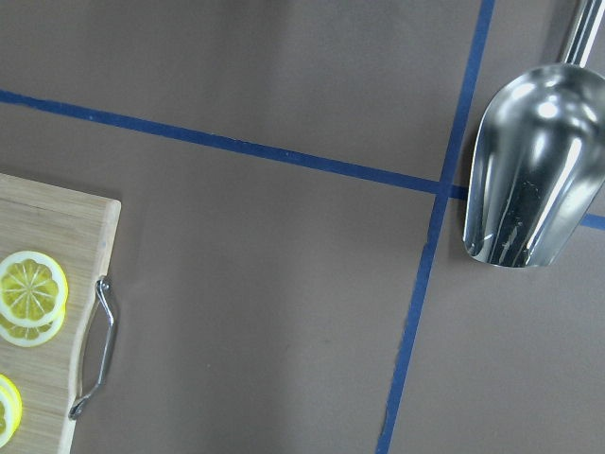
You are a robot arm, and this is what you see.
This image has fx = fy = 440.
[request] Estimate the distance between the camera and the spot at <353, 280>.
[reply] 34.9 centimeters
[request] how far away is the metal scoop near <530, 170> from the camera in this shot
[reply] 31.5 centimeters
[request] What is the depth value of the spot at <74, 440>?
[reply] 36.2 centimeters
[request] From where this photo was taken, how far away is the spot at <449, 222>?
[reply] 34.4 centimeters
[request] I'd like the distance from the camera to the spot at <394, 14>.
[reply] 34.0 centimeters
